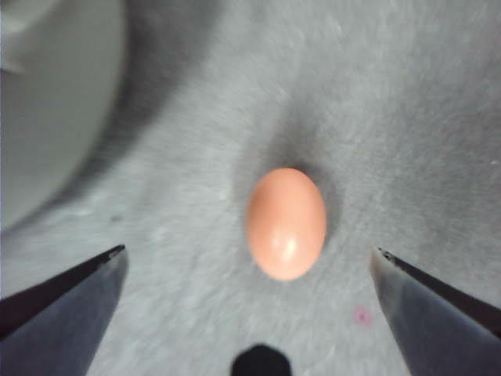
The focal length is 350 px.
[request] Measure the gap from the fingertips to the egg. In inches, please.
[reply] 1.8 in
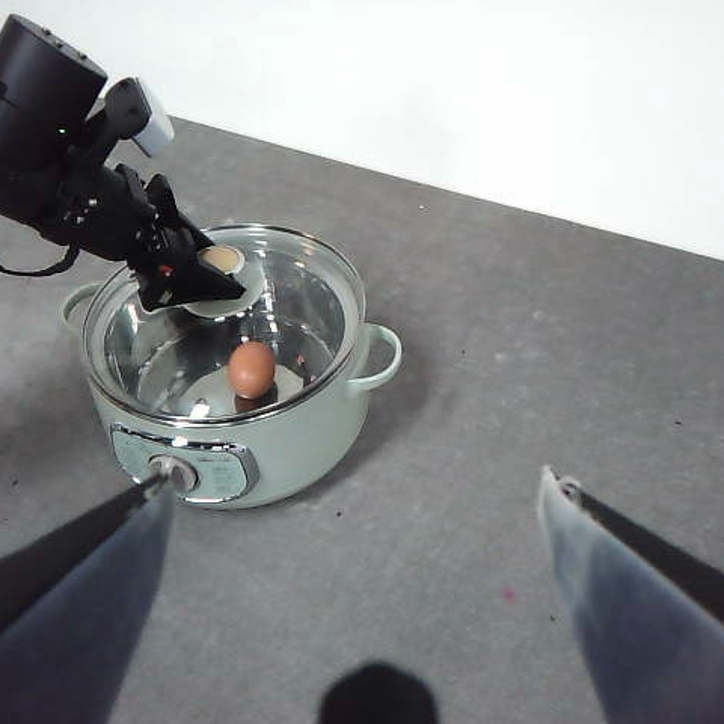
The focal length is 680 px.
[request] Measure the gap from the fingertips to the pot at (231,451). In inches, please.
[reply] 15.6 in
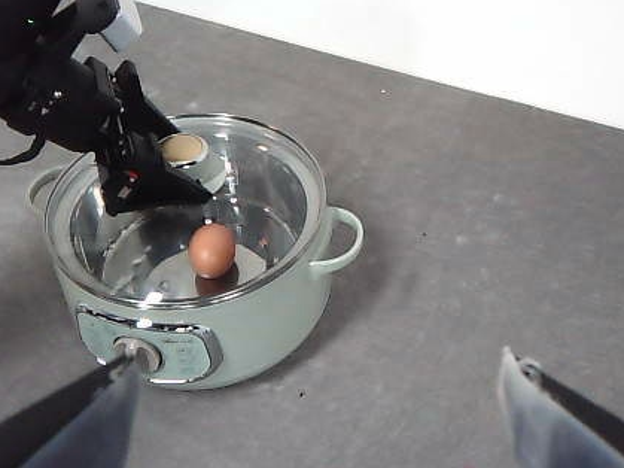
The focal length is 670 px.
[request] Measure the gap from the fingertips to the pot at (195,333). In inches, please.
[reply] 15.6 in
